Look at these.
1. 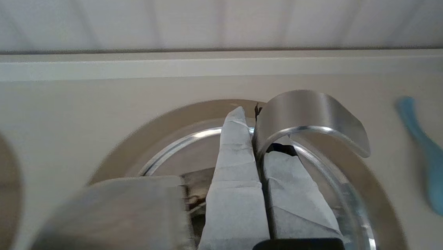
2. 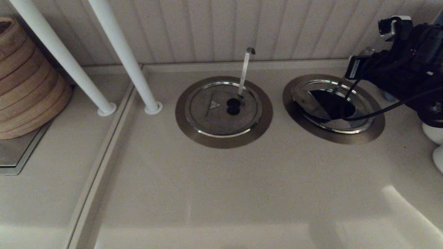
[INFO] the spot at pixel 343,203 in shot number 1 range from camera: 248 millimetres
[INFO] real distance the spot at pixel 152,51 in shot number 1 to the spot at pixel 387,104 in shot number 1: 314 millimetres
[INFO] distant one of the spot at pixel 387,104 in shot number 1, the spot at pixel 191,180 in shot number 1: the spot at pixel 387,104 in shot number 1
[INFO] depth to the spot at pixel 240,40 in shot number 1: 326 millimetres
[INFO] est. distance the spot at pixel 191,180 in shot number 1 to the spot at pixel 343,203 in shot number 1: 155 millimetres
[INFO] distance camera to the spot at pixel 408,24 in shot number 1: 320 millimetres
